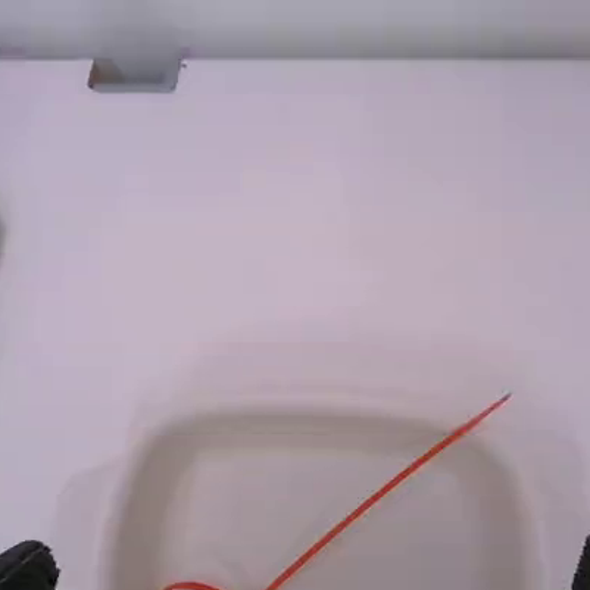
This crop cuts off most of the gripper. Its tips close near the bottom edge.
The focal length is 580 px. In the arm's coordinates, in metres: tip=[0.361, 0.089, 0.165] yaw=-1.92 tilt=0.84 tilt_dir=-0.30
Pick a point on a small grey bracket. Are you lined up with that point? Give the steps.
Small grey bracket: pixel (137, 74)
Going straight down, the gripper lands at: (344, 588)
Error right in the picture ≈ -0.139 m
Error up in the picture ≈ 0.346 m
Picture right, in the arm's axes = (cos(yaw), sin(yaw)) = (cos(-1.92), sin(-1.92)) = (-0.342, -0.940)
Picture up, in the arm's axes = (-sin(yaw), cos(yaw)) = (0.940, -0.342)
Move = error right * picture right + error up * picture up = -0.139 * (-0.342, -0.940) + 0.346 * (0.940, -0.342) = (0.373, 0.012) m
Target = tip + move = (0.361, 0.089) + (0.373, 0.012) = (0.734, 0.101) m
Distance to move = sqrt(0.373^2 + 0.012^2) = 0.373 m
Lined up (within 0.02 m)? 0.373 >= 0.02, so no
